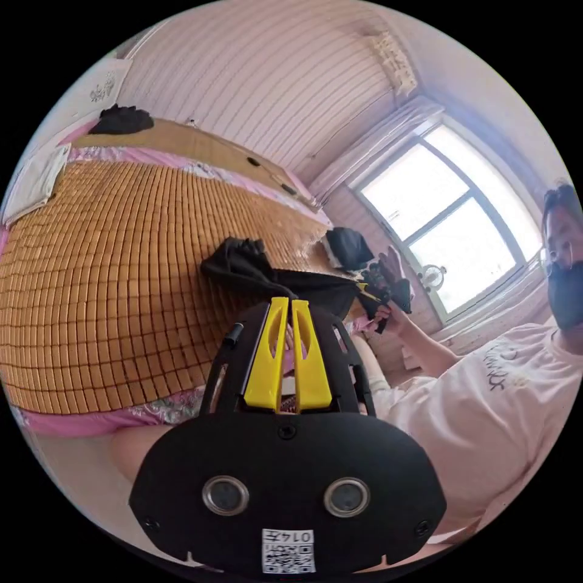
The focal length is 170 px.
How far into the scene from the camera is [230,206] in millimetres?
677

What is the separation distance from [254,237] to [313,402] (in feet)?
2.330

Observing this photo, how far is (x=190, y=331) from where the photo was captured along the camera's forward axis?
0.339 meters

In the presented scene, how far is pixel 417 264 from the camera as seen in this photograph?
1739mm

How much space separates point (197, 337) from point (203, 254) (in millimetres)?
253

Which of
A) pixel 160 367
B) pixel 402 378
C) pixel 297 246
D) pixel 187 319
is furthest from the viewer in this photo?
pixel 402 378

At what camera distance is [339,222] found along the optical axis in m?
2.182

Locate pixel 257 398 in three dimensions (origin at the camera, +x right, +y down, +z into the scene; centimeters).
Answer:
(-1.5, 4.1, 6.1)

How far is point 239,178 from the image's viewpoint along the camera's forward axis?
2.940 feet

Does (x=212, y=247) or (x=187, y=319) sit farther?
(x=212, y=247)

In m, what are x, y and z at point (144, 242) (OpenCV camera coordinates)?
(-0.402, -0.147, 0.340)

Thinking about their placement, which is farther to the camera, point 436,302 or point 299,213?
point 436,302

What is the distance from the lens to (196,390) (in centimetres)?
29.1

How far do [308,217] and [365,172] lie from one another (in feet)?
5.085

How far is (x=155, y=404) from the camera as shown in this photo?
8.79 inches

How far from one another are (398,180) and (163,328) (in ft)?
9.096

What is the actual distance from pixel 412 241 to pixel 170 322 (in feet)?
7.816

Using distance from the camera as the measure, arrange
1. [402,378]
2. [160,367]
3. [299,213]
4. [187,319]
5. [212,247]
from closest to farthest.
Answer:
[160,367], [187,319], [212,247], [299,213], [402,378]

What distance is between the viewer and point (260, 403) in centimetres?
5.9

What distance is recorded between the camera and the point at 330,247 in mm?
1091

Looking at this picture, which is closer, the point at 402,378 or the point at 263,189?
the point at 263,189

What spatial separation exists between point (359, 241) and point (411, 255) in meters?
1.179

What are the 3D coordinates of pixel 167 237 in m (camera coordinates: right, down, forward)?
(-0.369, -0.171, 0.399)
